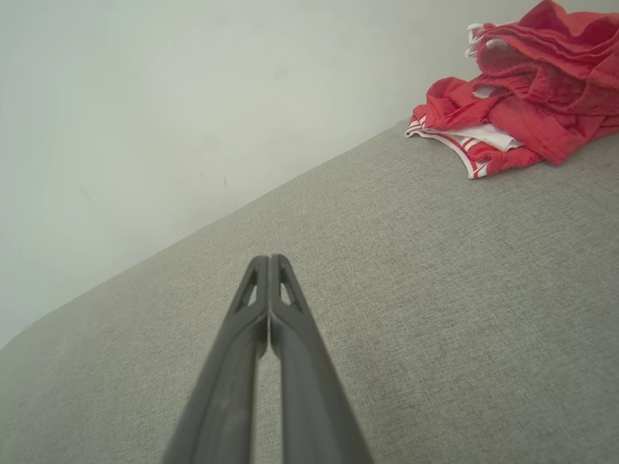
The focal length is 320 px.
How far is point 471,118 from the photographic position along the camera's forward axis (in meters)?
0.287

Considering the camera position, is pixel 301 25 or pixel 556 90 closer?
pixel 556 90

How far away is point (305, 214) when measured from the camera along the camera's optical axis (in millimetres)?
341

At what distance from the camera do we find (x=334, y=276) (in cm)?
25.0

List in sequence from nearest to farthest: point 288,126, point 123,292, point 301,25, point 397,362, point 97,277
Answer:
point 397,362
point 123,292
point 301,25
point 288,126
point 97,277

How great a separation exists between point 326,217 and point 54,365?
1.175 feet

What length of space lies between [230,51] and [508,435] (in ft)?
1.891

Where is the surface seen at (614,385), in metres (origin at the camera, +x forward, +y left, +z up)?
(0.141, -0.129, -0.065)

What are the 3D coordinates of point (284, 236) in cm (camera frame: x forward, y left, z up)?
(32.5, 2.6, -0.5)

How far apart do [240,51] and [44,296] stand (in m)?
0.741

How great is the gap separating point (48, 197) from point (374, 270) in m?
0.693

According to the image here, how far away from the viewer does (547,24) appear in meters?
0.245

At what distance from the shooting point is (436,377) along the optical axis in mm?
171

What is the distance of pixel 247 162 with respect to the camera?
1.992ft

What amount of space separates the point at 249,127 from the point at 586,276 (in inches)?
20.45

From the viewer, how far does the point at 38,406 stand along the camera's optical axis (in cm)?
29.3

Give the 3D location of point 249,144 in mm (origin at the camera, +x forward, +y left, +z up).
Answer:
(590, 114, 166)

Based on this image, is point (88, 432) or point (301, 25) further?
point (301, 25)

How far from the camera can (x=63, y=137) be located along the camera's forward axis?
545 mm

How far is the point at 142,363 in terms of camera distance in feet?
0.885

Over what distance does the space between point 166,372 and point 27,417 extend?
0.622ft

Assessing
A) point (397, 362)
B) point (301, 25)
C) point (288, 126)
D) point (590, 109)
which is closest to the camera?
point (397, 362)

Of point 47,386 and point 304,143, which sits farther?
point 304,143
